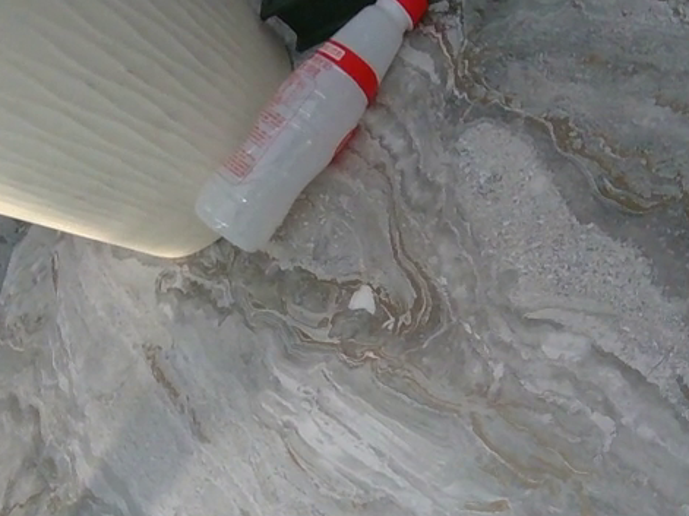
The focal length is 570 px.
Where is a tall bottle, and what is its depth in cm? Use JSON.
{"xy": [312, 116], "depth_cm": 37.3}
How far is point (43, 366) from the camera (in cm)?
57.7
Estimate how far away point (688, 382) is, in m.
0.258
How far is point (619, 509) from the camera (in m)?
0.264
